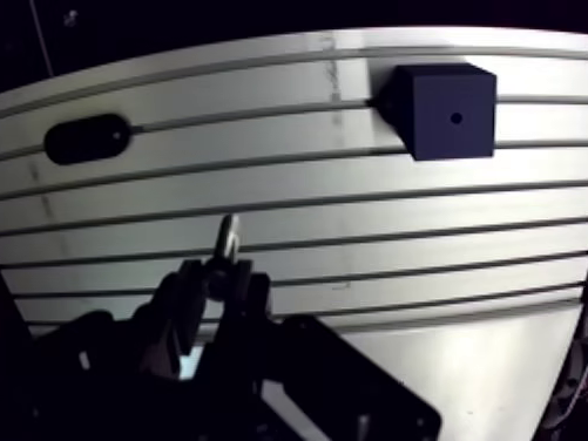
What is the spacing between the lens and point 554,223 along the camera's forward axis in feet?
1.570

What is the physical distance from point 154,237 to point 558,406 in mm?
683

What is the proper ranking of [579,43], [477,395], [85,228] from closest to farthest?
[579,43] < [85,228] < [477,395]

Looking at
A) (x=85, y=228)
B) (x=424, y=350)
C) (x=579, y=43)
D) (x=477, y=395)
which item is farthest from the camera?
(x=477, y=395)

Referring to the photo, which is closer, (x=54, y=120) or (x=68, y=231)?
(x=54, y=120)

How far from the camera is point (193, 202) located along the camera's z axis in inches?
18.60

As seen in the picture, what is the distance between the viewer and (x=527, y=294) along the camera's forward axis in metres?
0.526

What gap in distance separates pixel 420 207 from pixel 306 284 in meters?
0.158

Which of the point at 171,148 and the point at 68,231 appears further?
the point at 68,231

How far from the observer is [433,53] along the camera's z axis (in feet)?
1.311

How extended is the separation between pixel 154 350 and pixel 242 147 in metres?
0.347

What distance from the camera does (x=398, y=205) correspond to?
1.544 ft

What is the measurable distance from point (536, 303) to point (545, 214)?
0.136m

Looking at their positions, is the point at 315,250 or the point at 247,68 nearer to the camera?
the point at 247,68

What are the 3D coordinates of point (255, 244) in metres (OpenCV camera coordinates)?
(-0.043, 0.027, 0.501)

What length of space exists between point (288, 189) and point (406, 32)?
0.652 feet

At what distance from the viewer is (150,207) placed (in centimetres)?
47.7

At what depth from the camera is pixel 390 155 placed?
17.57 inches

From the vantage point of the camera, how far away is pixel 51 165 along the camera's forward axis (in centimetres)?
45.5

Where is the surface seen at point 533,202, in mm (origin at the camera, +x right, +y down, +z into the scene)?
(274, -22, 464)

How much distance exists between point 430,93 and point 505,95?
12.9 centimetres

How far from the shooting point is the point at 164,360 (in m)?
0.124

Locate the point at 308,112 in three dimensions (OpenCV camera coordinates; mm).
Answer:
(14, -105, 429)
